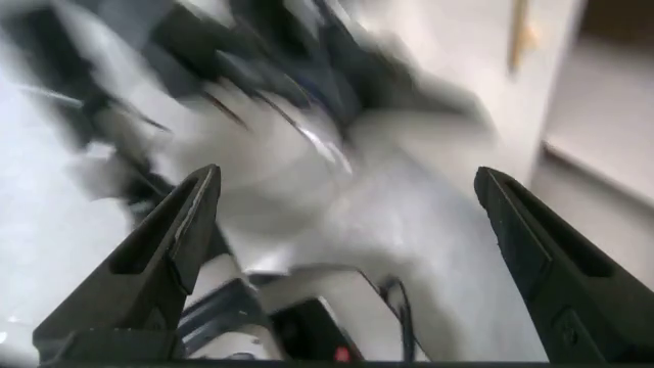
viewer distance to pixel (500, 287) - 776 mm.
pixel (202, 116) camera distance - 686 mm.
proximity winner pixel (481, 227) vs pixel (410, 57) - Pixel (410, 57).
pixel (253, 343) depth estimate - 486 mm.
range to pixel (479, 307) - 766 mm.
